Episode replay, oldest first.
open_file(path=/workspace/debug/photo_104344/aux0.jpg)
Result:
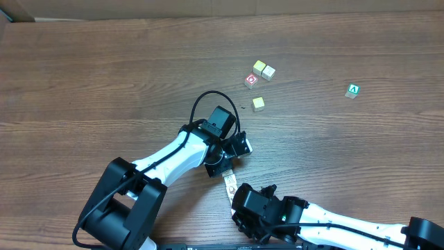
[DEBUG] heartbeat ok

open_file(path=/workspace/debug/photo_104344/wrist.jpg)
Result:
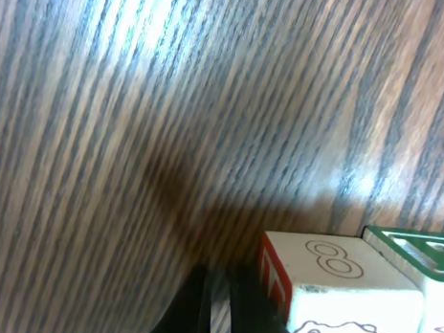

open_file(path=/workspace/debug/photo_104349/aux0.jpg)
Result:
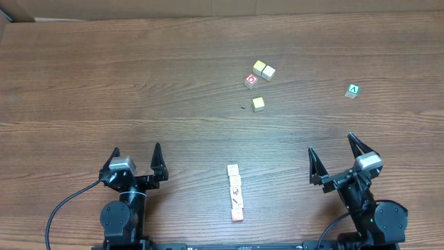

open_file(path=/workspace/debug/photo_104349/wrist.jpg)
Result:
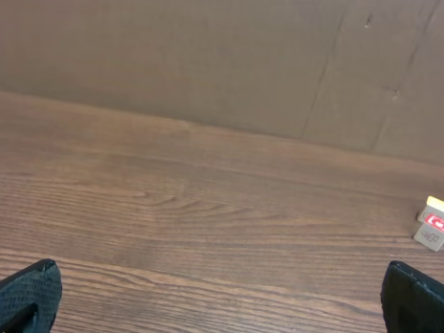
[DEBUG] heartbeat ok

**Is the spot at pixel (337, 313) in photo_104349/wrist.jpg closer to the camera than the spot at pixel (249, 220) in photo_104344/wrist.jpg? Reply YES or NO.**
NO.

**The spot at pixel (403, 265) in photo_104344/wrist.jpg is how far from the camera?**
Approximately 7.5 cm.

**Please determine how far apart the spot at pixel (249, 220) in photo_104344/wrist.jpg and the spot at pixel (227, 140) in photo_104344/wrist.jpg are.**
Approximately 2.5 cm.

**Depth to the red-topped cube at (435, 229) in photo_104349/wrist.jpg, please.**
Approximately 38.7 cm.

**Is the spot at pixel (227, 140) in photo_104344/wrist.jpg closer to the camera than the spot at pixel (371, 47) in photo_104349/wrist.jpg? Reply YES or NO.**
YES.

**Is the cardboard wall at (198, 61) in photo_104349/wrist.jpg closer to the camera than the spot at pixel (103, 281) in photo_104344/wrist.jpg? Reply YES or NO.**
NO.

